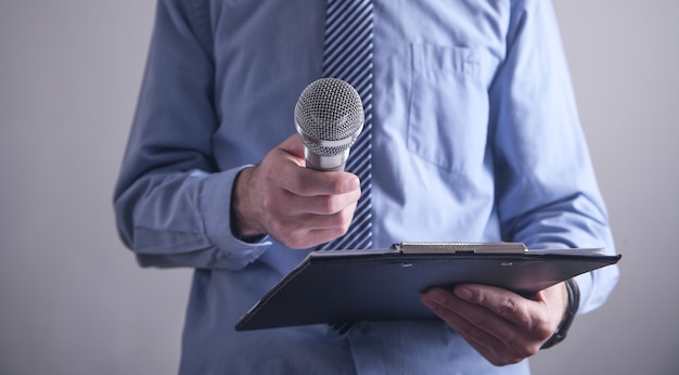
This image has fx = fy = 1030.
Q: Let's figure out how wide the microphone located at (x=329, y=123) is.
Options: 2.8 centimeters | 1.5 centimeters | 0.9 centimeters | 5.0 centimeters
A: 5.0 centimeters
Q: To grasp the shirt cuff located at (x=222, y=221), what opening width is needed?
Options: 5.9 centimeters | 1.6 centimeters | 3.1 centimeters | 0.8 centimeters
A: 5.9 centimeters
Q: Need the farther of the shirt cuff located at (x=222, y=221) and the black clipboard located at (x=408, y=279) from the camera.
Options: the shirt cuff | the black clipboard
A: the shirt cuff
Q: What is the depth value of the shirt pocket located at (x=448, y=105)?
Options: 224.7 centimeters | 103.7 centimeters | 47.8 centimeters
A: 103.7 centimeters
Q: Length of the shirt pocket located at (x=448, y=105)?
Options: 7.1 centimeters | 12.5 centimeters | 21.8 centimeters
A: 12.5 centimeters
Q: Work out how long the black clipboard located at (x=408, y=279) is.
Options: 30.6 centimeters | 63.0 centimeters
A: 30.6 centimeters
